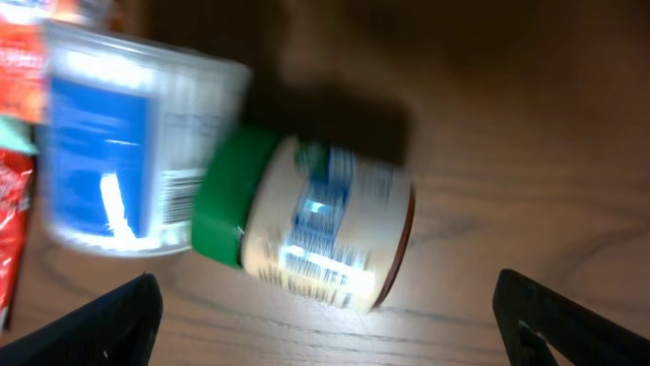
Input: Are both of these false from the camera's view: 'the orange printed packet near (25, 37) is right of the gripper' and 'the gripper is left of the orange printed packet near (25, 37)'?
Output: Yes
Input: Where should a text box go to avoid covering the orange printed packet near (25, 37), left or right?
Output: Right
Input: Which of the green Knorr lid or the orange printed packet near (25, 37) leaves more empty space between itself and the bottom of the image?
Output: The orange printed packet
